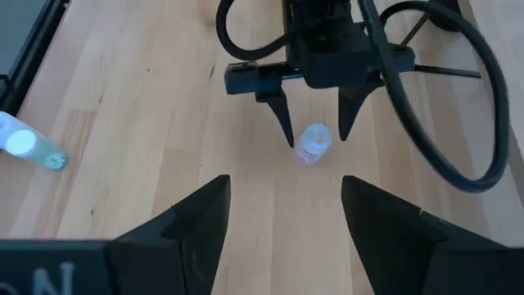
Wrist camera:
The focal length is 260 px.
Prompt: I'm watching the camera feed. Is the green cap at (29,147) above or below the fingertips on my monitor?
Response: Above.

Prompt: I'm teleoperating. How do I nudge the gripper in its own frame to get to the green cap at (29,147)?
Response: Left by 0.240m; down by 0.037m; forward by 0.142m.

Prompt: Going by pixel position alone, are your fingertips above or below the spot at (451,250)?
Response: Above.

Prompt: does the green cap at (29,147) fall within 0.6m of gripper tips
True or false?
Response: True.

